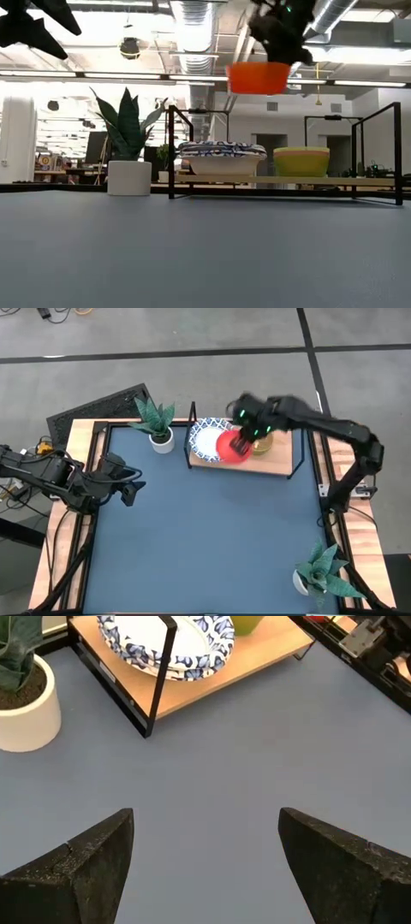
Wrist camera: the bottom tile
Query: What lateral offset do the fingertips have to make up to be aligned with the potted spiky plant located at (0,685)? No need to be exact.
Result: left: 8 inches
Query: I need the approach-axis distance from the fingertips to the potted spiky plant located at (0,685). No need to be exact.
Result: 8 inches
